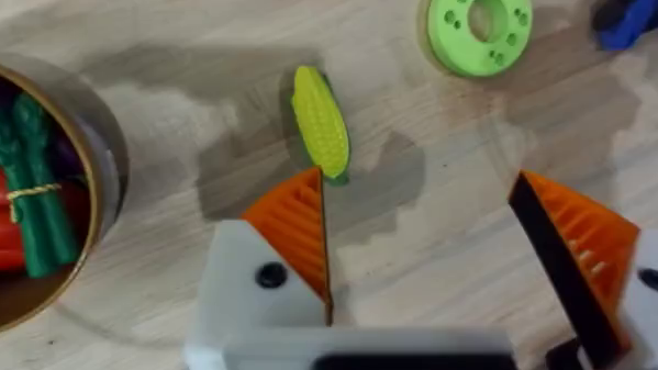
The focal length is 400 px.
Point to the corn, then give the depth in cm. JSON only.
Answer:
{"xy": [320, 123], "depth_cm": 29.1}

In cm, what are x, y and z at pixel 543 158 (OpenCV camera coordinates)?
(21.0, -2.6, 39.6)

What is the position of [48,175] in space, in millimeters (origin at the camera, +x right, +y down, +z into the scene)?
(-160, -6, 225)

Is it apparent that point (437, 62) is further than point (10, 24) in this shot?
Yes

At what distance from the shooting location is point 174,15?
30.5 cm

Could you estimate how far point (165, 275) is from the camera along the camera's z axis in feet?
0.983

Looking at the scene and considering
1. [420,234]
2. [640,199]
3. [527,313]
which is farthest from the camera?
[640,199]

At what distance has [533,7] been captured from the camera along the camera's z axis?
39.1 cm

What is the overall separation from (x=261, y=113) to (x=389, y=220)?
5.58 inches

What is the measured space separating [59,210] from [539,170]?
0.399m

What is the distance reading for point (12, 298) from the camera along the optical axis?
0.220m

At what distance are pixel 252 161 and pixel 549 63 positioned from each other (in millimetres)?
307

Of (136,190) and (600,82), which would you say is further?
(600,82)

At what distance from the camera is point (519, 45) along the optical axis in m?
0.351

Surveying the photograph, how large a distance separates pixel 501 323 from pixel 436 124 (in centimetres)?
20.1

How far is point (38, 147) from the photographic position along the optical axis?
22.1 cm

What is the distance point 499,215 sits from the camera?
0.382 metres

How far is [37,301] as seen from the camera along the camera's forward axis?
0.209 metres
